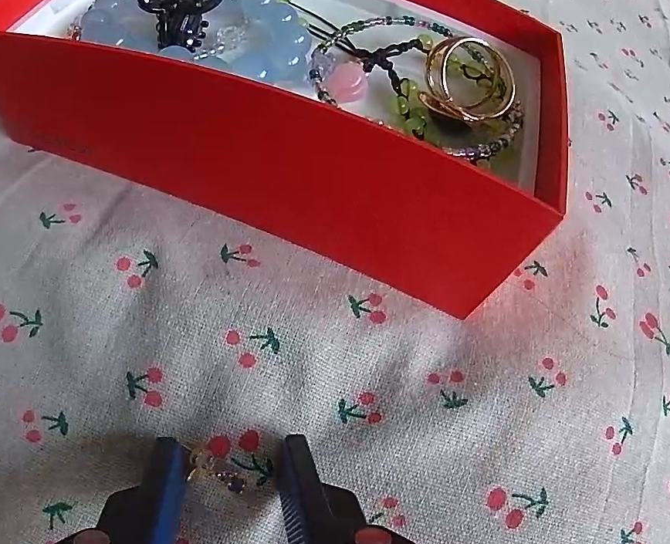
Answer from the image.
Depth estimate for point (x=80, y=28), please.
Seen from the camera, point (x=80, y=28) lies at a depth of 123 mm.
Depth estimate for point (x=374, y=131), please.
Seen from the camera, point (x=374, y=131) lies at a depth of 97 mm.
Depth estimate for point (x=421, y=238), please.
Seen from the camera, point (x=421, y=238) lies at a depth of 119 mm.
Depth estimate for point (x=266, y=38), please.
Seen from the camera, point (x=266, y=38) lies at a depth of 132 mm.
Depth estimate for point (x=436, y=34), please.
Seen from the camera, point (x=436, y=34) lies at a depth of 146 mm.
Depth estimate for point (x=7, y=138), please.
Seen from the camera, point (x=7, y=138) lies at a depth of 145 mm.
